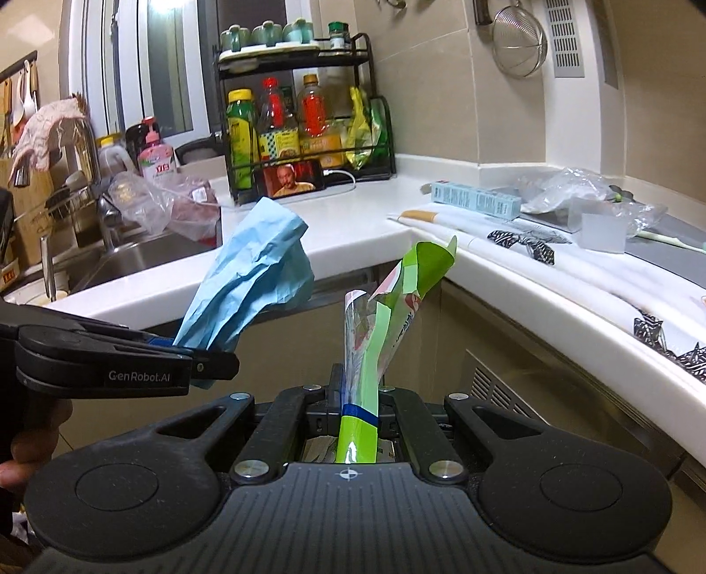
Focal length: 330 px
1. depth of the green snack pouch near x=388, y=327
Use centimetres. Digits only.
11.4
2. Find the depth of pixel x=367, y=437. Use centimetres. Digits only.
8.2
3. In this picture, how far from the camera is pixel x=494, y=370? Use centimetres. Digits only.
35.2
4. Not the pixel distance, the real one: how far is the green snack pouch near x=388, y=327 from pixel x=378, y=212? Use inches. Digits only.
16.6
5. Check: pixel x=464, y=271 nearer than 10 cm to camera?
nope
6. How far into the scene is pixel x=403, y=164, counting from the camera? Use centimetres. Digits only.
79.2
